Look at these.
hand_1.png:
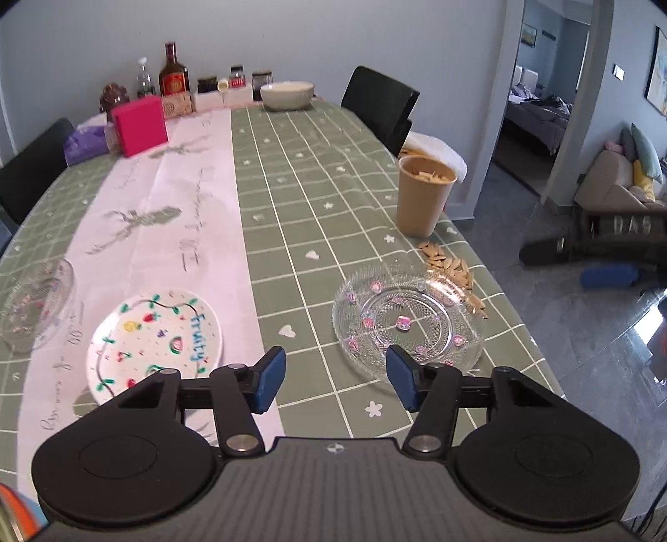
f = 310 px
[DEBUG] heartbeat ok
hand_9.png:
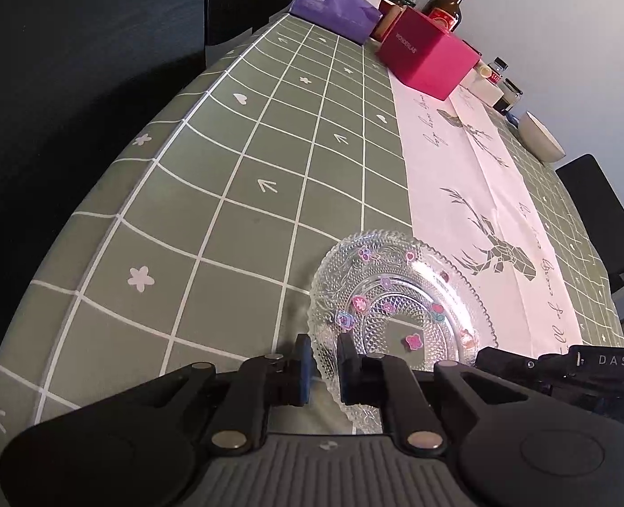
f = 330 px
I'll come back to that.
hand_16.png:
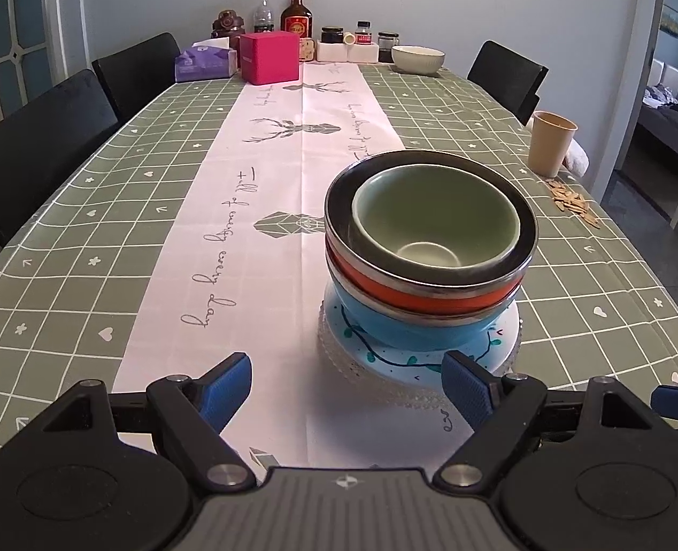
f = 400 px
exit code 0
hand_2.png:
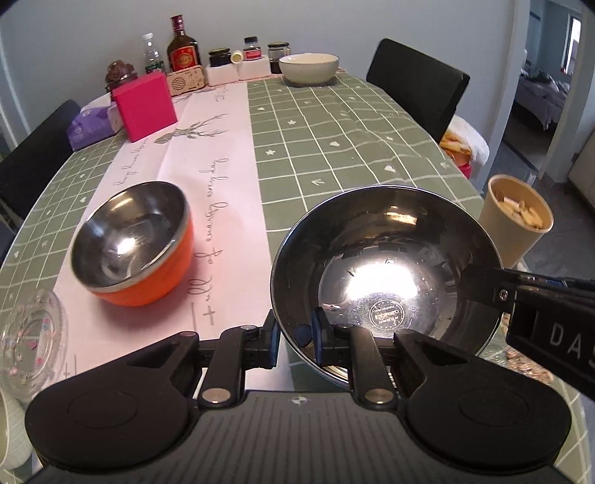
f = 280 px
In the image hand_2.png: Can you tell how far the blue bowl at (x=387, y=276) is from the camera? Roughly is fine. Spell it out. eighteen centimetres
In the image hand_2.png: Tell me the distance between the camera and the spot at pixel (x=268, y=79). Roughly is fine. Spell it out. sixty-six centimetres
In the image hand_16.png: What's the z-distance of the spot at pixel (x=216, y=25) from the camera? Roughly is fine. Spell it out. ninety-six centimetres
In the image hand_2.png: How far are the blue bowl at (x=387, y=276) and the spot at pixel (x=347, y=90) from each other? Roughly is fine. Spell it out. fifty-five centimetres
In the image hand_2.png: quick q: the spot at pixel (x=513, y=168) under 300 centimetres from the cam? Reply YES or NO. YES
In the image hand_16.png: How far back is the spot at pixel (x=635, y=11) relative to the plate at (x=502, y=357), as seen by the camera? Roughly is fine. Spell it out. seventy-one centimetres
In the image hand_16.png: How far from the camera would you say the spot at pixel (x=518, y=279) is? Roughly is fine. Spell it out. twenty centimetres
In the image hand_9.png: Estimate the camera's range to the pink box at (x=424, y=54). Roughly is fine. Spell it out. forty-four centimetres
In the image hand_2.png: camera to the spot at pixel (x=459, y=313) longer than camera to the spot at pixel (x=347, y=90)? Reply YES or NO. NO
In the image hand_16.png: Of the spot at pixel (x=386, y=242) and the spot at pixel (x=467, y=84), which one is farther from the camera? the spot at pixel (x=467, y=84)
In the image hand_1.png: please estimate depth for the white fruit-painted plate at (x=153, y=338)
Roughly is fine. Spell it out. twenty-six centimetres
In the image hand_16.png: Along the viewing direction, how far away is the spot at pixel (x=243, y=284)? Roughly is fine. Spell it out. thirty-four centimetres
